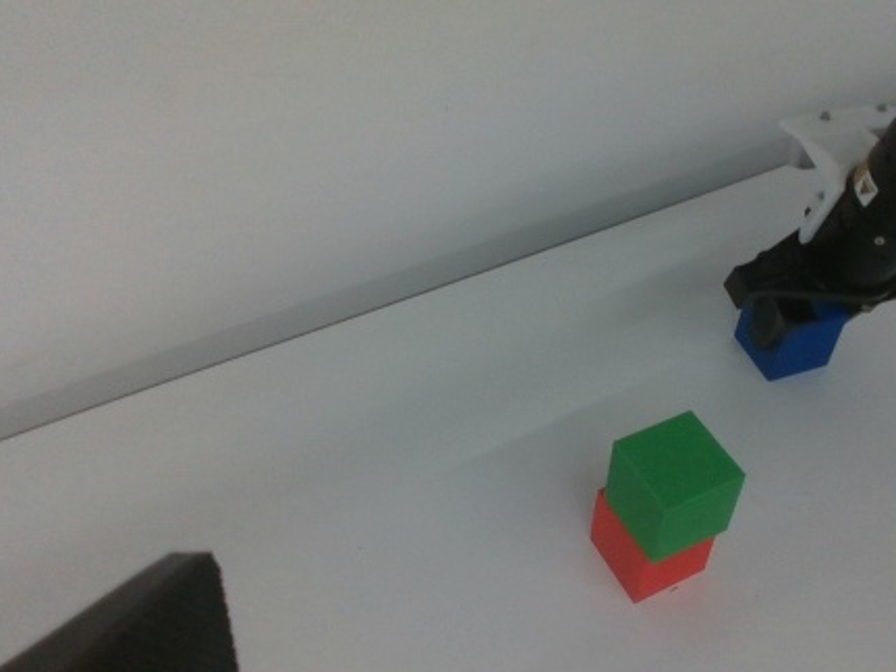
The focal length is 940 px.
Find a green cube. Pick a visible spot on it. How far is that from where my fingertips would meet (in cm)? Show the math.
Where the fingertips would meet: pixel (595, 603), depth ≈ 11.9 cm
Green cube: pixel (673, 480), depth ≈ 47.0 cm
Ahead = object depth − fingertip depth = 47.0 − 11.9 = 35.1 cm
Right of the fingertips ≈ 5.0 cm
Down from the fingertips ≈ 2.3 cm
Distance = √(ahead² + right² + down²) = √(35.1² + 5.0² + 2.3²) = 35.5 cm
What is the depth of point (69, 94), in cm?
51.8
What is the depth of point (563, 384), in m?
0.64
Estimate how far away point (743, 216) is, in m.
0.77
